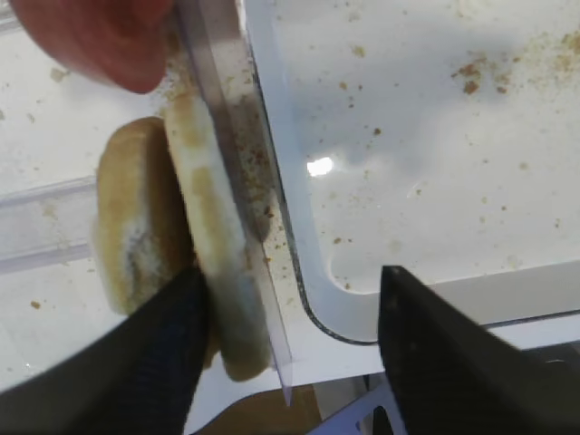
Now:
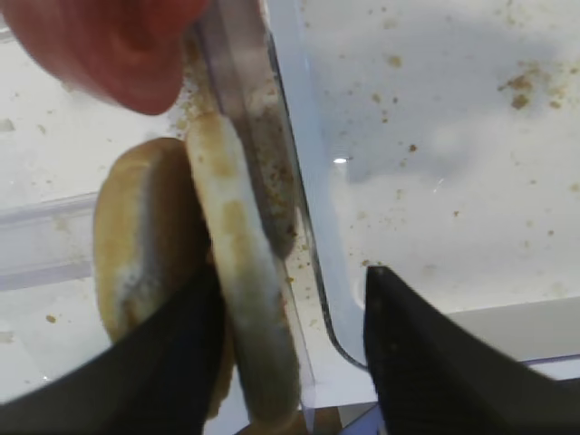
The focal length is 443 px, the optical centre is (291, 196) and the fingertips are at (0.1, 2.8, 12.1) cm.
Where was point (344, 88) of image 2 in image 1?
[314, 76]
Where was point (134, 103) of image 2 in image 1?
[123, 81]
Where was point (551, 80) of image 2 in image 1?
[497, 68]
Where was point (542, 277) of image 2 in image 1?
[497, 250]
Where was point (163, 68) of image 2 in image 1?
[148, 54]
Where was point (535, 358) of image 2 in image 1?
[494, 322]
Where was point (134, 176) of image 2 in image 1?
[133, 146]
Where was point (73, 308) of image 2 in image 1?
[58, 293]
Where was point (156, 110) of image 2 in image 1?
[142, 89]
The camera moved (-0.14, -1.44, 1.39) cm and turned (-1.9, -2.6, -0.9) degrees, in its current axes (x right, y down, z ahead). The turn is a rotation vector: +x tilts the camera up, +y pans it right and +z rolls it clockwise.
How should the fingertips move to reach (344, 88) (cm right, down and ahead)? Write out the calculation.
Same point in image 1: (314, 76)
Lens distortion: small
Without the rotation = (314, 76) rotated by (1.9, 2.6, 0.9) degrees = (337, 60)
Shift in y = 60 - 88 = -28 px
Pixels from centre = 60 - 196 = -136 px
Depth = (focal length * move down - pixels from centre * move ahead) / shift = (443 * (-1.44) - (-136) * 1.39) / (-28) = (-637.92 - (-189.04)) / (-28) = -448.88 / (-28) = 16.0 cm
Right of the camera = (x - centre x) * depth / focal length = (344 - 291) * 16.0 / 443 = 1.9 cm
Down from the camera = (y - centre y) * depth / focal length = (88 - 196) * 16.0 / 443 = -3.9 cm
From the fingertips = (right, down, depth) - fingertips = (1.9, -3.9, 16.0) - (0.1, 2.8, 12.1) = (1.8, -6.7, 3.9) cm
Between the fingers? no
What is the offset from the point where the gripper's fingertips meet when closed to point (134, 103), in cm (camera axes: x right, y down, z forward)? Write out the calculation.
Same point in image 1: (123, 81)
Lens distortion: small
Without the rotation = (123, 81) rotated by (1.9, 2.6, 0.9) degrees = (146, 65)
Shift in y = 65 - 103 = -38 px
Pixels from centre = 65 - 196 = -131 px
Depth = (focal length * move down - pixels from centre * move ahead) / shift = (443 * (-1.44) - (-131) * 1.39) / (-38) = (-637.92 - (-182.09)) / (-38) = -455.83 / (-38) = 12.0 cm
Right of the camera = (x - centre x) * depth / focal length = (134 - 291) * 12.0 / 443 = -4.3 cm
Down from the camera = (y - centre y) * depth / focal length = (103 - 196) * 12.0 / 443 = -2.5 cm
From the fingertips = (right, down, depth) - fingertips = (-4.3, -2.5, 12.0) - (0.1, 2.8, 12.1) = (-4.4, -5.3, -0.1) cm
Between the fingers? no
